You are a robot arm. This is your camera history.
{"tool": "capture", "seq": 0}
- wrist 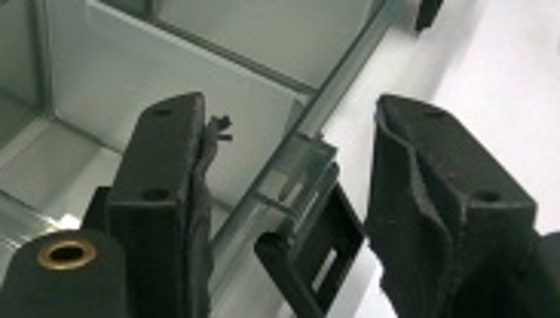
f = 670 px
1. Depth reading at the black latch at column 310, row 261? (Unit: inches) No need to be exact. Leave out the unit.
5
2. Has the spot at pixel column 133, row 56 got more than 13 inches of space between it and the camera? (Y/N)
N
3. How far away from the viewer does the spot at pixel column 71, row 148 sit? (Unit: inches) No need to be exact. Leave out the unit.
6
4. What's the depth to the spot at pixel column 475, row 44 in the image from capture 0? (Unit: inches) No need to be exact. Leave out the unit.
9
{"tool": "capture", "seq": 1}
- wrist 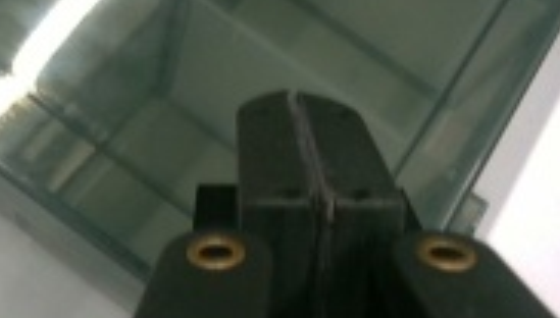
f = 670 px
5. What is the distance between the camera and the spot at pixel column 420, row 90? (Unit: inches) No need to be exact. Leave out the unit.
7
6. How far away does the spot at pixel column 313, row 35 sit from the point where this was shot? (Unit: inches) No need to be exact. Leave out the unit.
7
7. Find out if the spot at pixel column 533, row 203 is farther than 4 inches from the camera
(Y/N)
Y
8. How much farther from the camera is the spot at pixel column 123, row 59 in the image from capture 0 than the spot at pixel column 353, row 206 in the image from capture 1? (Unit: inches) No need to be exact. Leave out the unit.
2
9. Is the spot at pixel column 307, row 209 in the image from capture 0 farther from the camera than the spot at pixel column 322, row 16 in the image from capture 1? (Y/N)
N
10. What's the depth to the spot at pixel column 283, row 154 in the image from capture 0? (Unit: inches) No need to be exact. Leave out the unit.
5
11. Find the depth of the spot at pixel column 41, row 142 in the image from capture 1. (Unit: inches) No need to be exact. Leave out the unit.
6
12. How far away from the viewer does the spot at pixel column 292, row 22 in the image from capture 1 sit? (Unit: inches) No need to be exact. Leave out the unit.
7
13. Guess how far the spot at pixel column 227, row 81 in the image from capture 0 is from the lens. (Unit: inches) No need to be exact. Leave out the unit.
5
